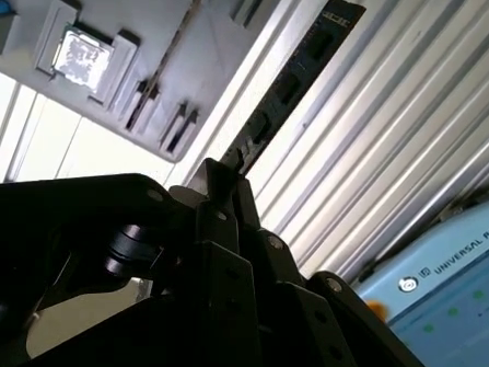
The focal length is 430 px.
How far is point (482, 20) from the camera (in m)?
0.31
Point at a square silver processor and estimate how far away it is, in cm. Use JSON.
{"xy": [83, 57], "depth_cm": 31.3}
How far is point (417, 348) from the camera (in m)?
0.43
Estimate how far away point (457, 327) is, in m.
0.41
